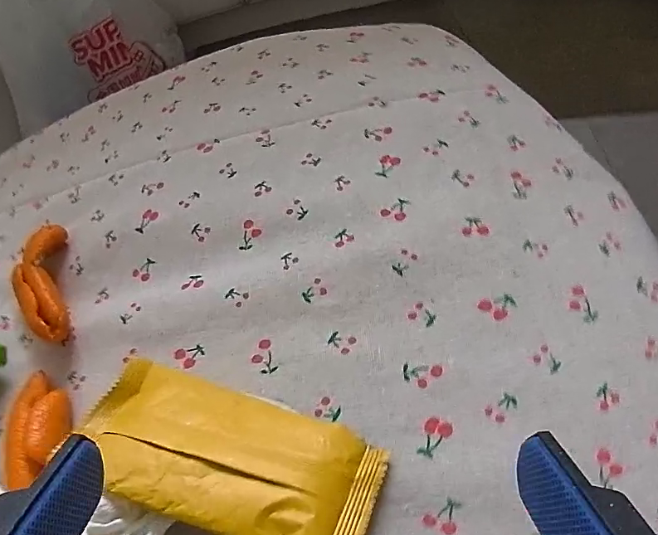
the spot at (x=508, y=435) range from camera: 0.19 m
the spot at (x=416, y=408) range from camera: 0.21 m
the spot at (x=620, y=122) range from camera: 0.60 m
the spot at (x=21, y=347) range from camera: 0.28 m
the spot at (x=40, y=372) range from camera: 0.25 m
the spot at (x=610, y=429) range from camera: 0.18 m
